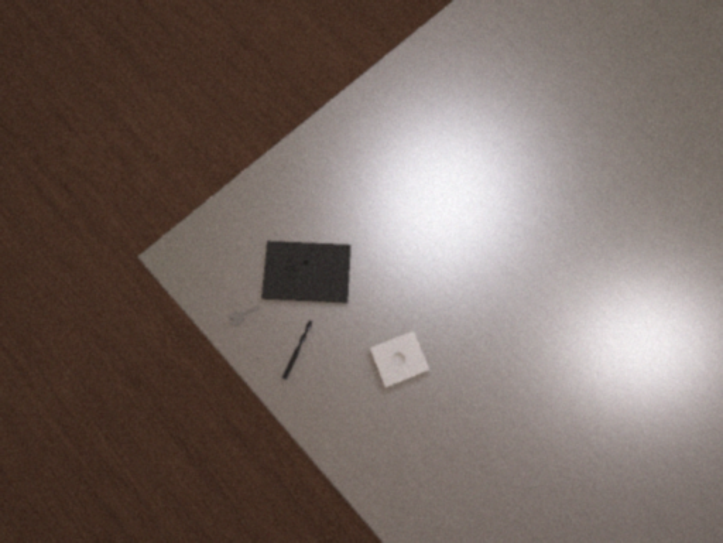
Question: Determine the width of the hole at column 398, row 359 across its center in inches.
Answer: roughly 0.8 inches

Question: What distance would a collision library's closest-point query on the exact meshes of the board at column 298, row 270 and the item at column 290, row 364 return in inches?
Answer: roughly 1.2 inches

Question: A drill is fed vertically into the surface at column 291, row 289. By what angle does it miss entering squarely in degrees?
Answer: roughly 0 deg

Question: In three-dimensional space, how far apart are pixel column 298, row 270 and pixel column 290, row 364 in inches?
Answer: roughly 5.7 inches

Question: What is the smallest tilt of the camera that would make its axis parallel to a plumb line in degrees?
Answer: roughly 16 deg

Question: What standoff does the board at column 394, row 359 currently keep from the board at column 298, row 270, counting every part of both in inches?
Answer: roughly 3.1 inches

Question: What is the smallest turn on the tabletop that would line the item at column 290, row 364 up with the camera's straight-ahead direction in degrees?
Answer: roughly 24 deg

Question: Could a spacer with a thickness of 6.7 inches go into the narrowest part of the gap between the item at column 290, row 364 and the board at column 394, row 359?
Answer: no

